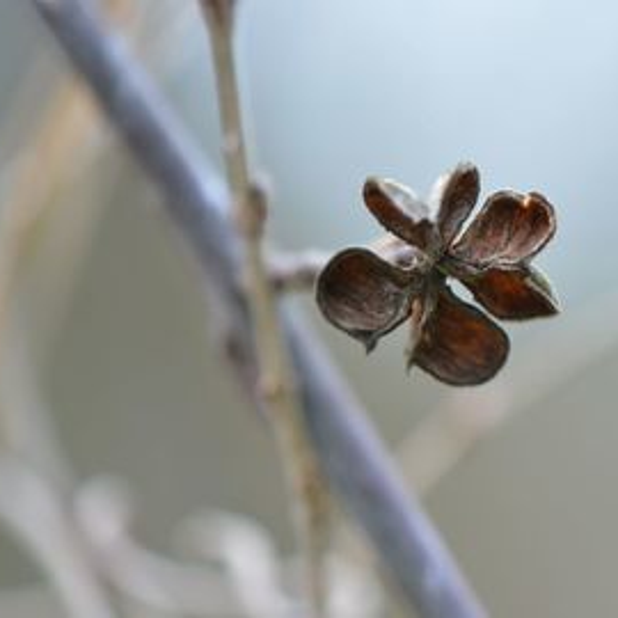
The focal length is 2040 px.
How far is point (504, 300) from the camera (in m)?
0.102
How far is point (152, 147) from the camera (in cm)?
14.6
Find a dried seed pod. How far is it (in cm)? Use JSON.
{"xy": [436, 259], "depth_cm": 10.0}
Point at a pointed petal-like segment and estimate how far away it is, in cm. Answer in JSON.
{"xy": [506, 230], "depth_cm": 9.9}
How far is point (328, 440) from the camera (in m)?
0.146
